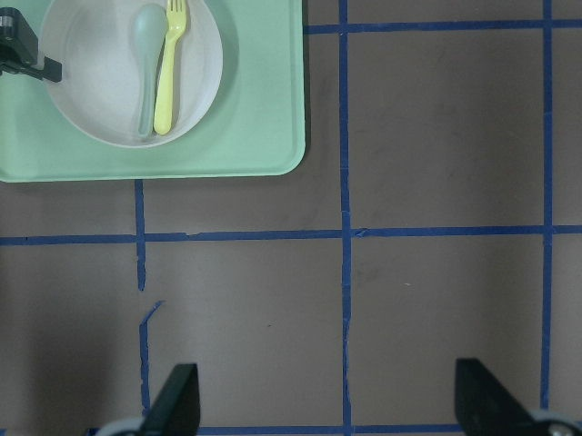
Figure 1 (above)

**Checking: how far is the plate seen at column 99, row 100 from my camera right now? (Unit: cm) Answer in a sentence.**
The plate seen at column 99, row 100 appears at a camera distance of 49.1 centimetres.

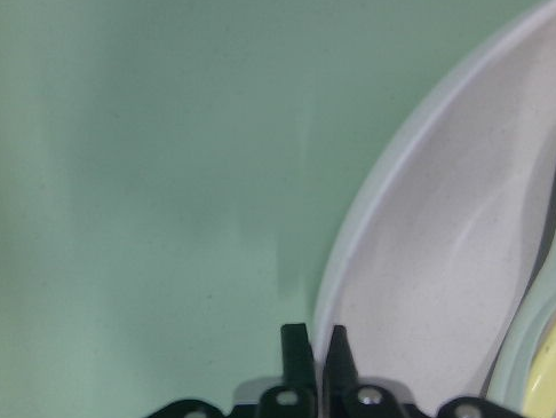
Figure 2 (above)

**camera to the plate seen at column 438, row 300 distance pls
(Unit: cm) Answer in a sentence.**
The distance between the camera and the plate seen at column 438, row 300 comes out to 19.4 centimetres.

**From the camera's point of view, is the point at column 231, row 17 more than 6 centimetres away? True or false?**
True

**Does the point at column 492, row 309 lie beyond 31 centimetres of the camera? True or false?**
False

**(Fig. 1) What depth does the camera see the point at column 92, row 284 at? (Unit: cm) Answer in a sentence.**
The point at column 92, row 284 sits 50.5 centimetres from the camera.

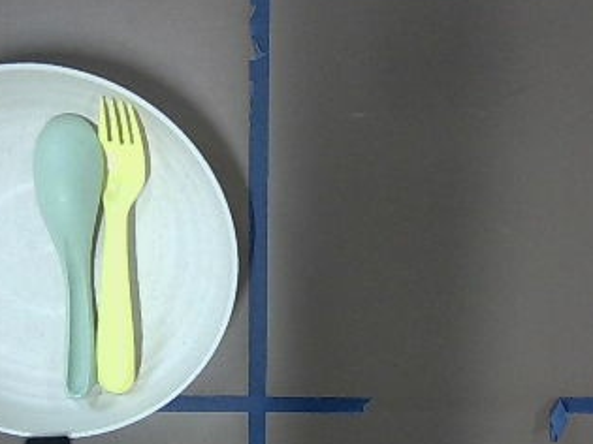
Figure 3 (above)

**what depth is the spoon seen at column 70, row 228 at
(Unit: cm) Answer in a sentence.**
The range from the camera to the spoon seen at column 70, row 228 is 44.8 centimetres.

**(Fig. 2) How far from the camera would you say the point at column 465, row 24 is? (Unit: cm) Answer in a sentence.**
The point at column 465, row 24 is at a depth of 17.7 centimetres.

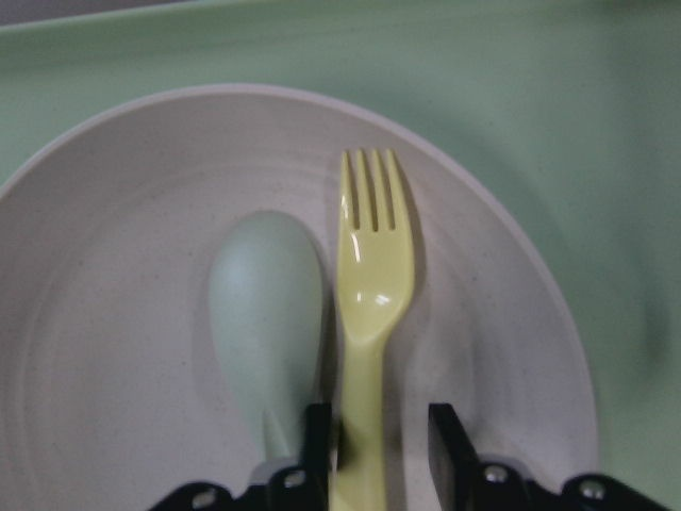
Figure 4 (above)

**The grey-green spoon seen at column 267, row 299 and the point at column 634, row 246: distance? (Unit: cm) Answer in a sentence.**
Taking depth into account, the grey-green spoon seen at column 267, row 299 and the point at column 634, row 246 are 11.5 centimetres apart.

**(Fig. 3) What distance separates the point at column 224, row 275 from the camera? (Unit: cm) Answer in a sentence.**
The picture puts the point at column 224, row 275 at a depth of 45.7 centimetres.

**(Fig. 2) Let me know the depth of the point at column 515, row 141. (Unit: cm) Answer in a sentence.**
The picture puts the point at column 515, row 141 at a depth of 18.0 centimetres.

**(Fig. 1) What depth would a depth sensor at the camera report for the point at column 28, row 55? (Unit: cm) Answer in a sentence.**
In camera coordinates, the point at column 28, row 55 has a depth of 40.4 centimetres.

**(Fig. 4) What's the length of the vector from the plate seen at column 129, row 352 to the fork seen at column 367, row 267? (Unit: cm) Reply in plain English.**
Straight-line distance, the plate seen at column 129, row 352 to the fork seen at column 367, row 267: 8.8 centimetres.

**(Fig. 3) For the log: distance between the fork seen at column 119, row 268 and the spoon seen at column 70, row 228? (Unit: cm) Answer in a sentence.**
In the real scene, the fork seen at column 119, row 268 and the spoon seen at column 70, row 228 are separated by 3.3 centimetres, point to point.

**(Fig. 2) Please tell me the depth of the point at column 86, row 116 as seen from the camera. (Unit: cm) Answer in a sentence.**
The point at column 86, row 116 sits 14.3 centimetres from the camera.

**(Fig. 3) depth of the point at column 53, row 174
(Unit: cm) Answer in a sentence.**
The picture puts the point at column 53, row 174 at a depth of 44.0 centimetres.

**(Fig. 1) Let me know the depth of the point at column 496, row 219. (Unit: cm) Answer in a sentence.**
Along the camera's viewing axis, the point at column 496, row 219 is 49.9 centimetres out.

